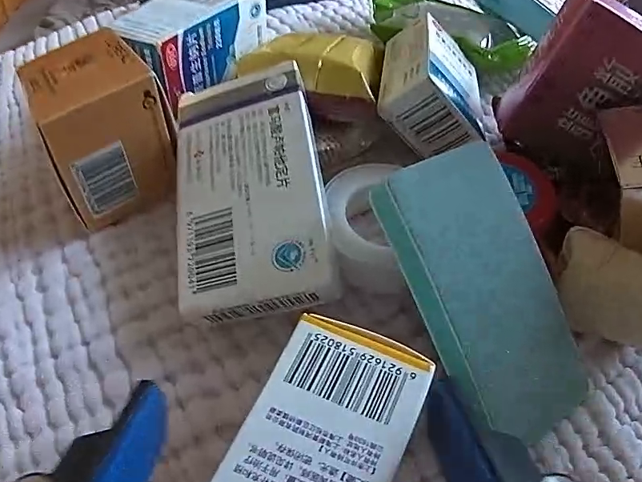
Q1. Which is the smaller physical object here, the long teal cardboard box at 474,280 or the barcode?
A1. barcode

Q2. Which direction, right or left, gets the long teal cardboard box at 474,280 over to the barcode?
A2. left

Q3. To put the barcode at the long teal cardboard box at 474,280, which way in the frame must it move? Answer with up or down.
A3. up

